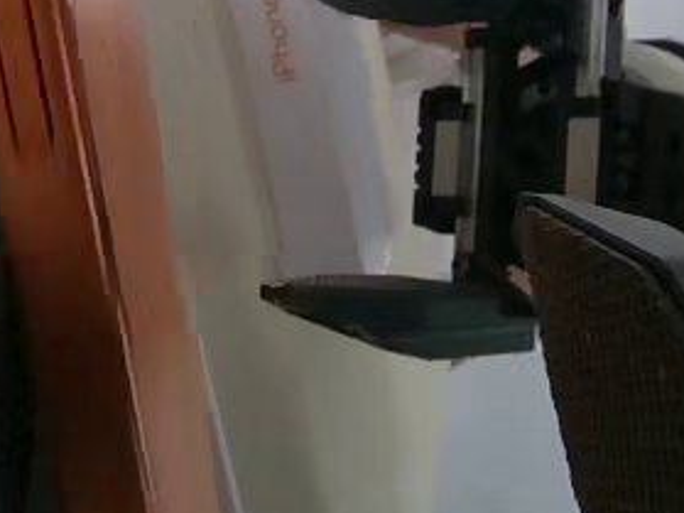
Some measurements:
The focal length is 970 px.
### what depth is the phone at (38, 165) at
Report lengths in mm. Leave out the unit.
77

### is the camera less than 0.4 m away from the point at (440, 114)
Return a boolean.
true

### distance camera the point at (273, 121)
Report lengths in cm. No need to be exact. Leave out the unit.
34

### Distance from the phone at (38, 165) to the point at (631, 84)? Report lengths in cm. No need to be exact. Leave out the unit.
18

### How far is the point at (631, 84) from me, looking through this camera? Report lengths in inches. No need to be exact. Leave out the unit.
9

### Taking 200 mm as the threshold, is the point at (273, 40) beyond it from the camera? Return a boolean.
true

